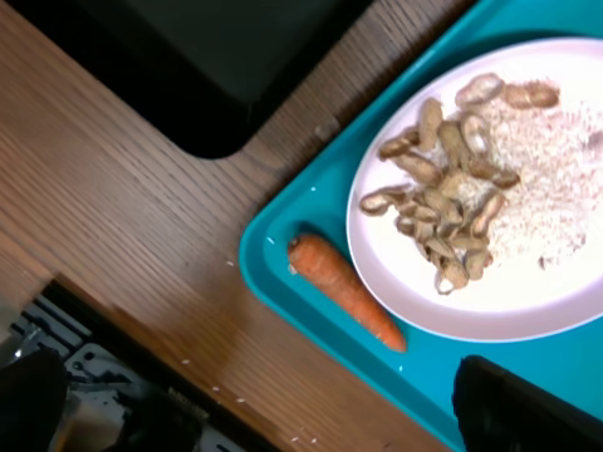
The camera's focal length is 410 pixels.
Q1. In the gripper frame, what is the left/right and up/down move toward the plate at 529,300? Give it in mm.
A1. Aligning the claw with the plate at 529,300 in the gripper's own frame takes 178 millimeters to the right and 90 millimeters down.

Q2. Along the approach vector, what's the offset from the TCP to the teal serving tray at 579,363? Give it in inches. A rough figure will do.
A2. It's 6 inches.

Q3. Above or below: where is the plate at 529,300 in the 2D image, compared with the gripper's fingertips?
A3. In the 2D image, the plate at 529,300 is above the gripper's fingertips.

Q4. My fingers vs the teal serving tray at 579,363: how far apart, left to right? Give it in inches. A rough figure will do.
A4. About 9 inches to the right.

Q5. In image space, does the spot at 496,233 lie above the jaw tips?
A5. Yes.

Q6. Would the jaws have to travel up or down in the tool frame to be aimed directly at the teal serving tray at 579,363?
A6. To aim directly at the teal serving tray at 579,363, the end effector must shift, in its own frame, down.

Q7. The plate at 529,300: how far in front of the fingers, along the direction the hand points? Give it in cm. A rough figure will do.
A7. That'd be 15 centimeters.

